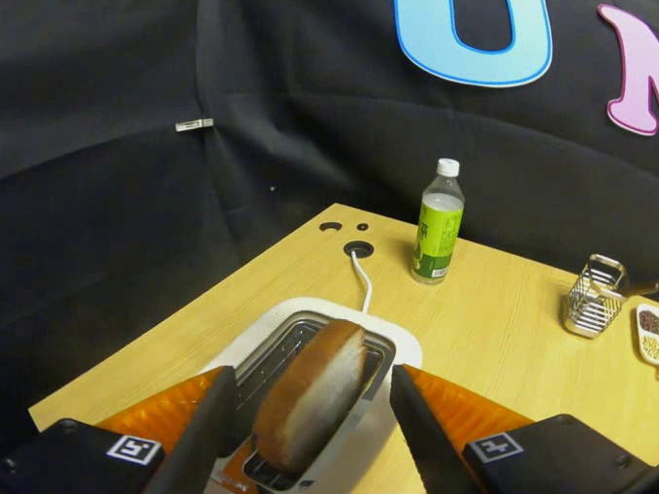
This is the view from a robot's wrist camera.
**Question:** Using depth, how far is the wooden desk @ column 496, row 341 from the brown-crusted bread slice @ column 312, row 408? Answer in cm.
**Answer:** about 35.4 centimetres

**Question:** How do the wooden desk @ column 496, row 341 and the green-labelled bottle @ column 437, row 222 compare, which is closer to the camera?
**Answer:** the wooden desk

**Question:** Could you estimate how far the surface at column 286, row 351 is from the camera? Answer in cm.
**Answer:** about 18.8 centimetres

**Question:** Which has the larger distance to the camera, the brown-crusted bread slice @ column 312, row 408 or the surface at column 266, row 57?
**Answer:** the surface at column 266, row 57

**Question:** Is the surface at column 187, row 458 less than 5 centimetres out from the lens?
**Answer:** no

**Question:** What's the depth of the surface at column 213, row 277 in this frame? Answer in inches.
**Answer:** about 33.0 inches

